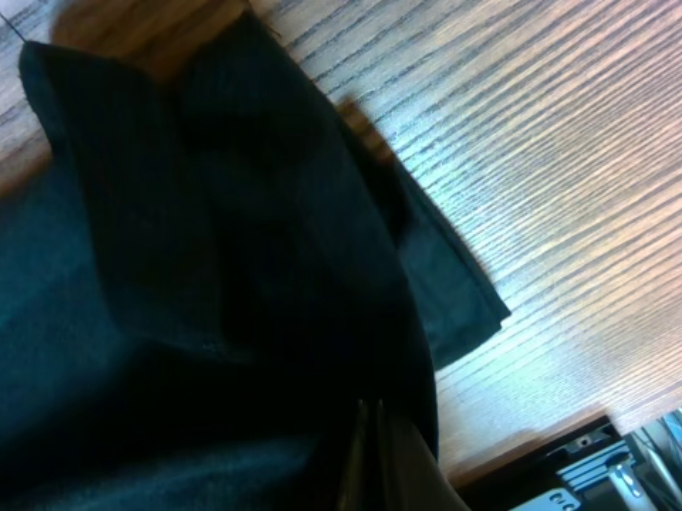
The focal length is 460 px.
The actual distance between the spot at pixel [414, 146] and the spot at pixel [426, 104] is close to 1.4 centimeters.
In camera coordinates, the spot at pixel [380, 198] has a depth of 14.7 centimeters.
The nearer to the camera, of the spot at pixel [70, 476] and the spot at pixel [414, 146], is the spot at pixel [414, 146].
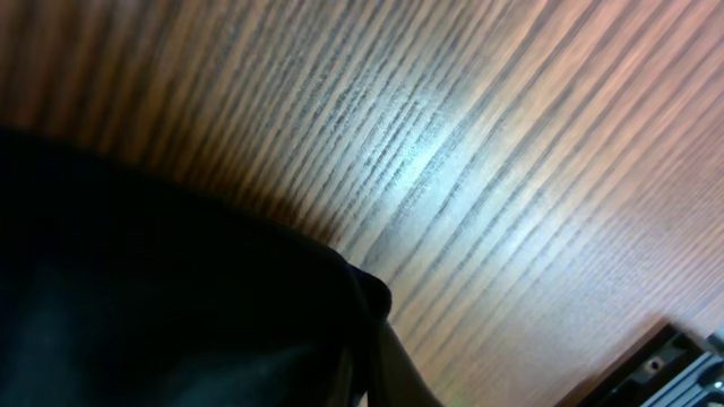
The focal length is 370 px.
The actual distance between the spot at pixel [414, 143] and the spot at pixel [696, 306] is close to 21.6 centimeters.
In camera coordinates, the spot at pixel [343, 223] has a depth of 10.4 centimeters.
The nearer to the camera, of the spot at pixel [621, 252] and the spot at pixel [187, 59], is the spot at pixel [187, 59].
